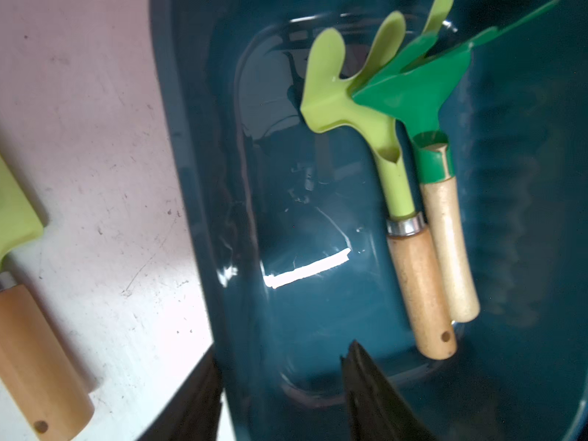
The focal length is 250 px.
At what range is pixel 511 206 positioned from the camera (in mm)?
145

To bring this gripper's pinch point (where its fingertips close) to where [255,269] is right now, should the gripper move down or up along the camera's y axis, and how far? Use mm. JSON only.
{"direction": "up", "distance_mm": 23}

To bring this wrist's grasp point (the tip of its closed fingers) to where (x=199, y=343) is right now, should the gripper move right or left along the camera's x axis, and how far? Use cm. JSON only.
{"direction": "left", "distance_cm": 5.5}

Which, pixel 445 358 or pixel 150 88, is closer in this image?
pixel 150 88

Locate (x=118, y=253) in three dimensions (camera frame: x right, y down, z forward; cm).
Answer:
(-9.6, 1.7, 13.1)

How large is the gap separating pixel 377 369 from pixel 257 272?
3.41 inches

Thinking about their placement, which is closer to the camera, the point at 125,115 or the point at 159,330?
the point at 125,115

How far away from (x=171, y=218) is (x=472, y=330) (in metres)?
0.211

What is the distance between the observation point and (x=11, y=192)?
113mm

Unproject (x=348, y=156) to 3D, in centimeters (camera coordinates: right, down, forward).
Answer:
(3.0, -3.3, 13.8)

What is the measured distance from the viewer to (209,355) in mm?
80

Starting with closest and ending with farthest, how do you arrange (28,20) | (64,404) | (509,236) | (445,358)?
(28,20) → (64,404) → (509,236) → (445,358)

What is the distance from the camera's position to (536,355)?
0.150 metres

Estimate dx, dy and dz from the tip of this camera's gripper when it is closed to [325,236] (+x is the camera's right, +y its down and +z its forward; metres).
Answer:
(0.022, -0.040, 0.051)

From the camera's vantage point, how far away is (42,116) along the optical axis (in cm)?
11.1

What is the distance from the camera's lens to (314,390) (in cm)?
16.8

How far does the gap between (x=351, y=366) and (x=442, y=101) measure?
0.127 metres

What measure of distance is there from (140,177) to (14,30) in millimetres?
76

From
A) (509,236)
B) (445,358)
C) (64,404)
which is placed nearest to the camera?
(64,404)

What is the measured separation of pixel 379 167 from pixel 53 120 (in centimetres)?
16.5

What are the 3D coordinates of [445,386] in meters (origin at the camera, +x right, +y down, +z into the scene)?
(0.103, 0.105, 0.174)

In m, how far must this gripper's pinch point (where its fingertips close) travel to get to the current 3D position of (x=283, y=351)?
0.070

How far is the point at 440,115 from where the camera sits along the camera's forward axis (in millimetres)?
142

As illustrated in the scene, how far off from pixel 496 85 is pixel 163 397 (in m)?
0.255

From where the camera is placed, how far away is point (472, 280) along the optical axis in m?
0.174

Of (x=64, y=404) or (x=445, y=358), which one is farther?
(x=445, y=358)

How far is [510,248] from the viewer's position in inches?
5.98
